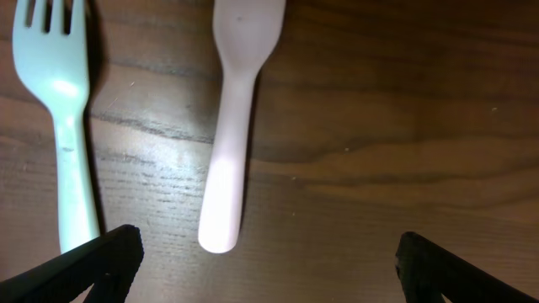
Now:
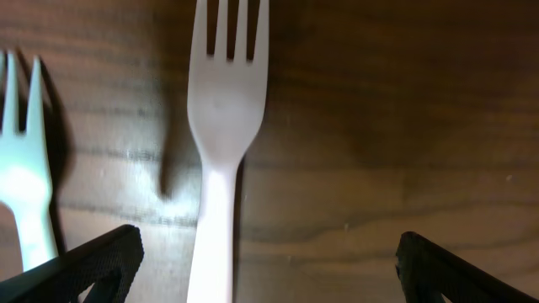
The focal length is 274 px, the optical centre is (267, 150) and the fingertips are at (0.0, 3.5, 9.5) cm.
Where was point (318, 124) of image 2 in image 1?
[329, 44]
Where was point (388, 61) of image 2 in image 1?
out of view
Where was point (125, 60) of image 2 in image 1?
out of view
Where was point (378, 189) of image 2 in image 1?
[378, 115]
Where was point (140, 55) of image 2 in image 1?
out of view
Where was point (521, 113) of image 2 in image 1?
[509, 45]
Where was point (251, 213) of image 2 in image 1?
[263, 131]
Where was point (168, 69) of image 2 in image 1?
out of view
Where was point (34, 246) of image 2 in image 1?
[67, 149]
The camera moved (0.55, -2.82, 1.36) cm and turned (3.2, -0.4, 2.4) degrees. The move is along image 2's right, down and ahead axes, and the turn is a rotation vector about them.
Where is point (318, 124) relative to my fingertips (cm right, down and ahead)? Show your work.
Match in image 1: (329, 44)
Lens distortion: small
Corrected for the turn = (329, 44) rotated by (-3.2, 0.4, -2.4) degrees = (326, 59)
Parallax in y = 59 - 124 = -65 px
Pixels from centre = 59 - 150 = -91 px
Depth = (focal length * move down - pixels from centre * move ahead) / parallax = (274 * (-2.82) - (-91) * 1.36) / (-65) = (-772.68 - (-123.76)) / (-65) = -648.92 / (-65) = 10.0 cm
Right of the camera = (x - centre x) * depth / focal length = (318 - 267) * 10.0 / 274 = 1.9 cm
Down from the camera = (y - centre y) * depth / focal length = (124 - 150) * 10.0 / 274 = -0.9 cm
Offset = (right, down, depth) - fingertips = (1.9, -0.9, 10.0) - (0.0, 3.5, 9.5) = (1.9, -4.4, 0.5) cm
Between the fingers? no
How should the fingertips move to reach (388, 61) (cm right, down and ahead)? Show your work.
Match in image 1: out of view, so can't triangulate
Estimated depth: about 9.3 cm
Right of the camera = (x - centre x) * depth / focal length = (388 - 267) * 9.3 / 274 = 4.1 cm
Down from the camera = (y - centre y) * depth / focal length = (61 - 150) * 9.3 / 274 = -3.0 cm
Offset = (right, down, depth) - fingertips = (4.1, -3.0, 9.3) - (0.0, 3.5, 9.5) = (4.1, -6.5, -0.2) cm
Between the fingers? no
